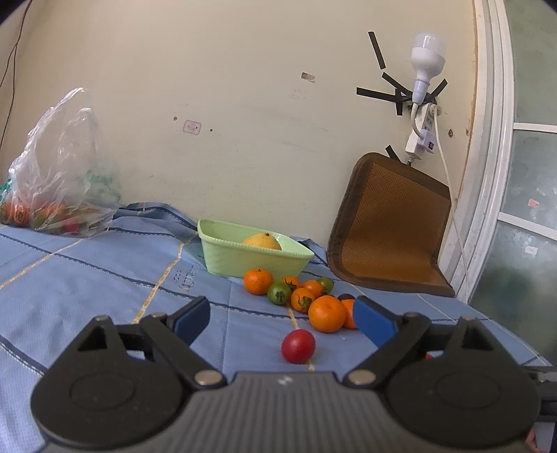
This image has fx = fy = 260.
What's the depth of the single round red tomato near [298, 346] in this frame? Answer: Roughly 20.1 cm
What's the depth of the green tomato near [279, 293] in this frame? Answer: Roughly 29.9 cm
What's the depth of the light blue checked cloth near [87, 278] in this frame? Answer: Roughly 21.5 cm
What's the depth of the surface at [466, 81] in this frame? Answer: Roughly 55.8 cm
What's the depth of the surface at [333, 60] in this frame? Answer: Roughly 46.4 cm
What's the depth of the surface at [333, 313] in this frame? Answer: Roughly 26.3 cm
